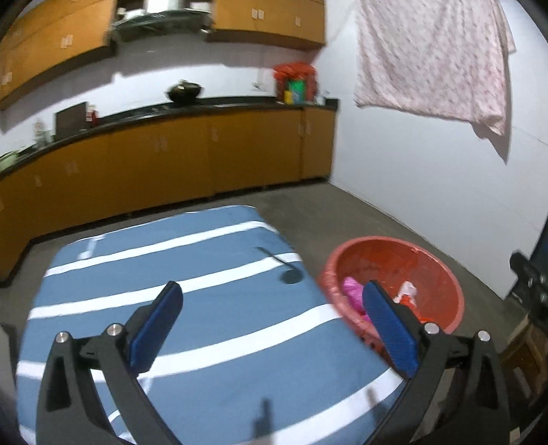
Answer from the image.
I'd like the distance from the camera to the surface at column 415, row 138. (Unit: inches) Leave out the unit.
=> 45.9
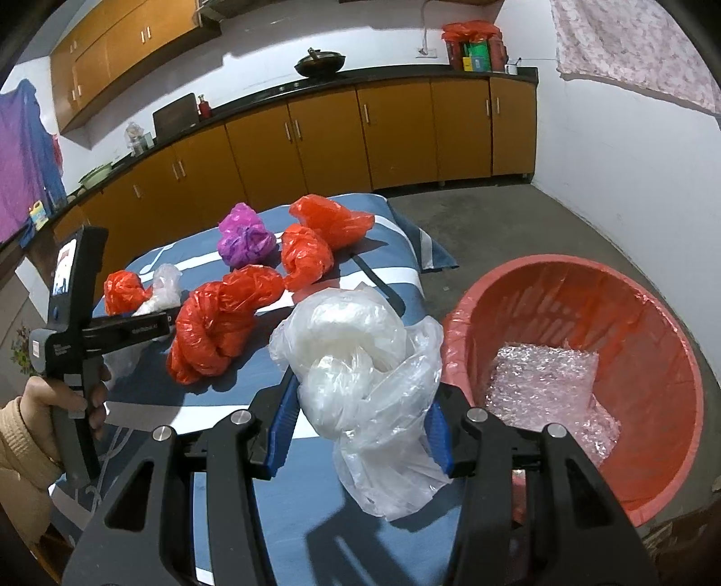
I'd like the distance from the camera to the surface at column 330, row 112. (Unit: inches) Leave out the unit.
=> 49.2
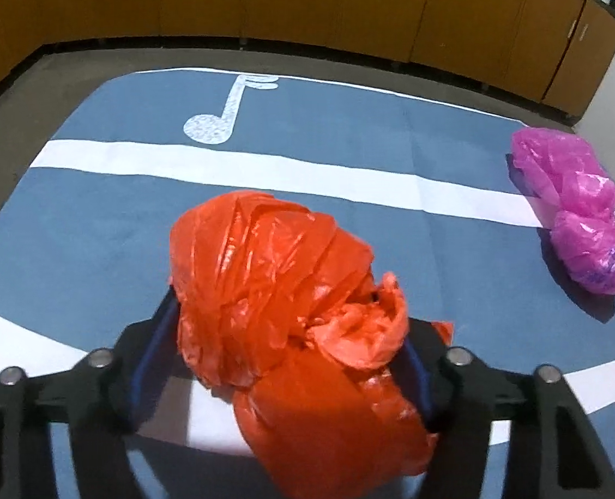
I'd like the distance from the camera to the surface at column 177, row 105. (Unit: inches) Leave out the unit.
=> 8.3
